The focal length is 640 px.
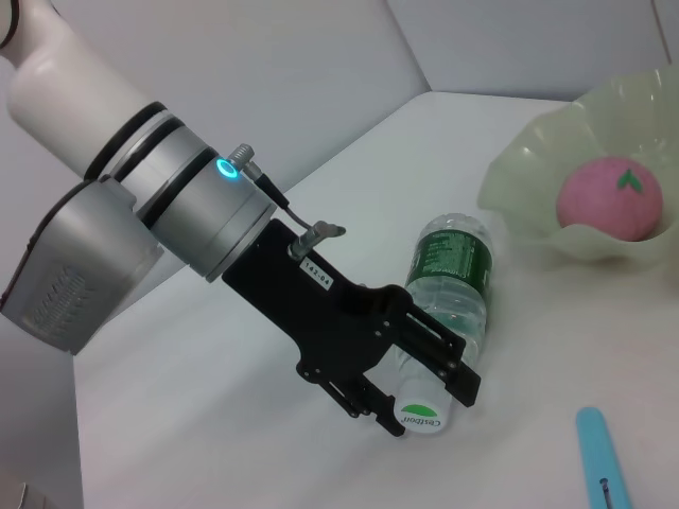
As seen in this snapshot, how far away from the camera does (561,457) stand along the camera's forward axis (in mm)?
345

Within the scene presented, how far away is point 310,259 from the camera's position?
349 mm

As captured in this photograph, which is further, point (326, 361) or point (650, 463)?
point (326, 361)

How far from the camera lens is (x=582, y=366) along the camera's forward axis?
38.7 centimetres

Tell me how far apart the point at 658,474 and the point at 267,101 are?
2.194 ft

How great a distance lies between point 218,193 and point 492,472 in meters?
0.214

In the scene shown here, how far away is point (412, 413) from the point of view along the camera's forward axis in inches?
14.77

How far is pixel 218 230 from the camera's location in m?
0.319

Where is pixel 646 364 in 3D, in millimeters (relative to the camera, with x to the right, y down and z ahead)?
(169, 61, 365)

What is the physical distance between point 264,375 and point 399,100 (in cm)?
51.2

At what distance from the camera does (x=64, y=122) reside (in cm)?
30.8

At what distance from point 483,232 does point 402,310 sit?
0.518 feet

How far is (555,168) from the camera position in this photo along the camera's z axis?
530 mm

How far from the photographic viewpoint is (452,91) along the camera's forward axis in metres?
0.864

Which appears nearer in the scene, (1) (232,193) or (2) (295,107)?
(1) (232,193)

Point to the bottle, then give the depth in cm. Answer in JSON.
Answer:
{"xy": [453, 279], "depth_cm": 42.8}

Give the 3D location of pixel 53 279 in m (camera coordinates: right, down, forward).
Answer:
(-0.130, 0.010, 0.288)

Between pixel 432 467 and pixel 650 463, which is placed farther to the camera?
pixel 432 467
